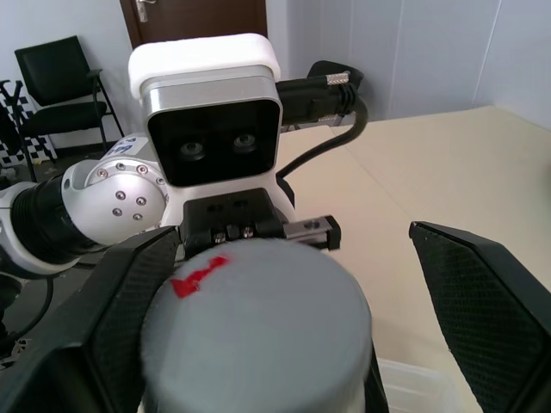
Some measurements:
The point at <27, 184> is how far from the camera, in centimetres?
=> About 23.2 centimetres from the camera.
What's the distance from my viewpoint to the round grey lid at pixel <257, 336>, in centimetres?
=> I'd estimate 6.6 centimetres.
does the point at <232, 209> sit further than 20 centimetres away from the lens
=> no
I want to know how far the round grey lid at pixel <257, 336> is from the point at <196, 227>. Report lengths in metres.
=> I'd say 0.062 metres.
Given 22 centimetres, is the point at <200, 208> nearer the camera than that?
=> yes
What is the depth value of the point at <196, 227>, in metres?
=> About 0.121 metres.
